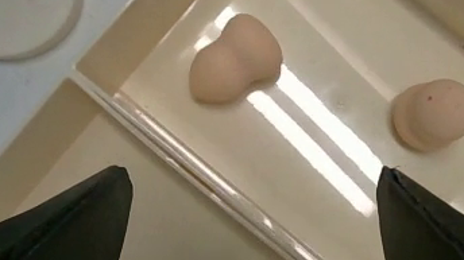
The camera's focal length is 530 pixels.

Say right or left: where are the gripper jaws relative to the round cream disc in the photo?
right
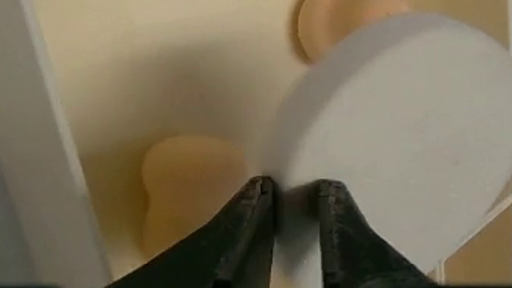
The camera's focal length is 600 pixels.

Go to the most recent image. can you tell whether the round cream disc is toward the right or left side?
right
